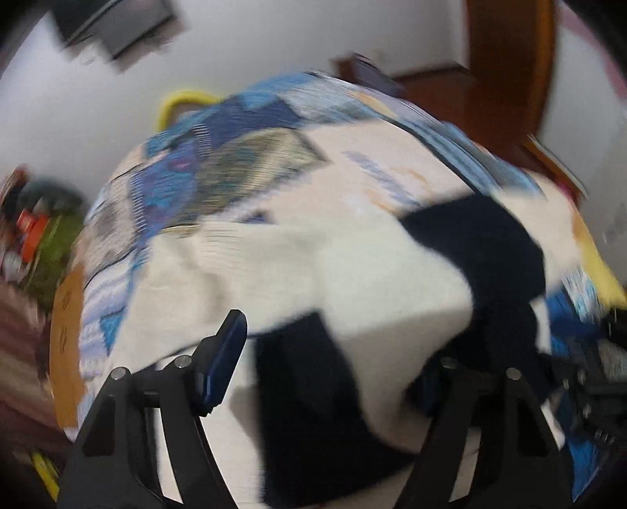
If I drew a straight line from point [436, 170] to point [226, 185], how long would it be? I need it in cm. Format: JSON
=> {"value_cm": 21.6}
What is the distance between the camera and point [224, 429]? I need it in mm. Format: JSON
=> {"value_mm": 115}
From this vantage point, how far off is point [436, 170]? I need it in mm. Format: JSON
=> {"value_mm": 187}
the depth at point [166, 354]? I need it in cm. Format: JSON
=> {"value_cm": 15.8}
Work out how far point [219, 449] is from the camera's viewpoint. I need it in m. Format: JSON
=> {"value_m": 0.111}
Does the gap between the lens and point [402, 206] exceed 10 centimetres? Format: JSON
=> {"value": true}
